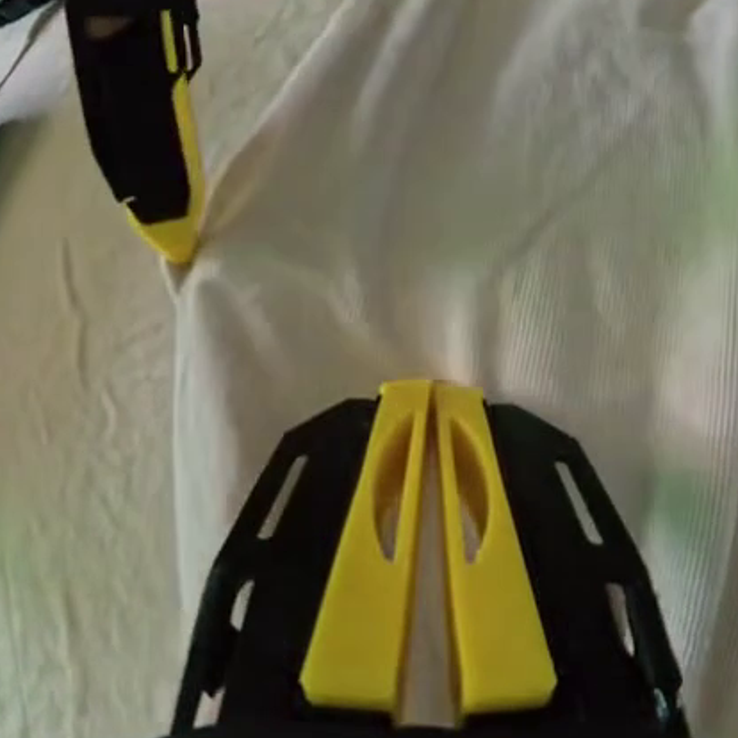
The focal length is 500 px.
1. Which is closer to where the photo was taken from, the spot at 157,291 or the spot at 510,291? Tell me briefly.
Should be the spot at 510,291.
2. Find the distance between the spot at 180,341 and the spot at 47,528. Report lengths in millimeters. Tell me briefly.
Looks like 129 millimetres.
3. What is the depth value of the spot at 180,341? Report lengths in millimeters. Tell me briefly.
Somewhere near 222 millimetres.
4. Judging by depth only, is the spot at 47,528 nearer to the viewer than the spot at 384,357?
no
